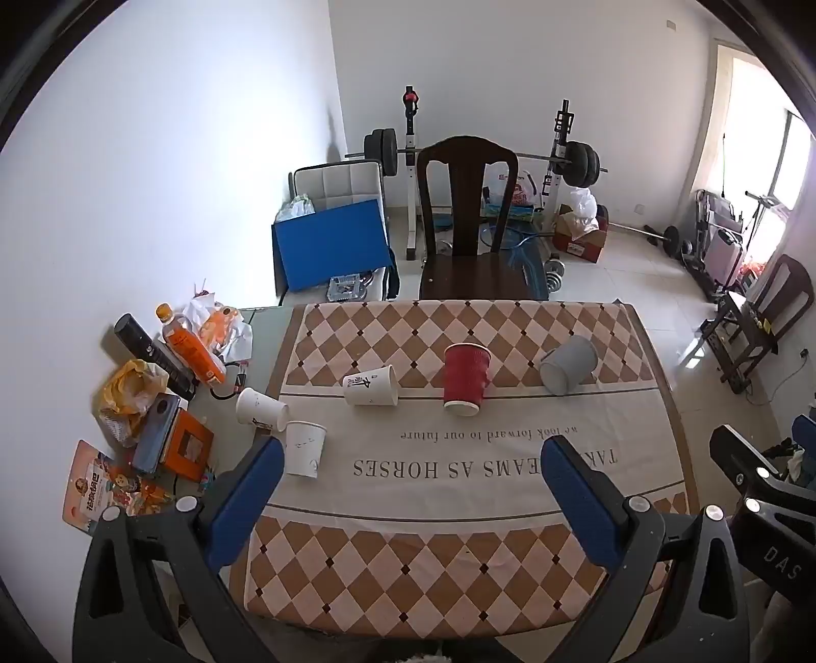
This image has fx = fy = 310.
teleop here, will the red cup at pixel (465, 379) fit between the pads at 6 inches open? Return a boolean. True
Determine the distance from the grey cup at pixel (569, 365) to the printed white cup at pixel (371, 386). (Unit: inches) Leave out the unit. 14.3
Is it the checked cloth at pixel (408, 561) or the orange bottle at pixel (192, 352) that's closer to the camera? checked cloth
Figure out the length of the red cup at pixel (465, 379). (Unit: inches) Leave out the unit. 5.2
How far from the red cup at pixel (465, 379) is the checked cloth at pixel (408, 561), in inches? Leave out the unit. 12.8
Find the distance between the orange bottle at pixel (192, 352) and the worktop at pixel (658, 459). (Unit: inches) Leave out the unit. 38.4
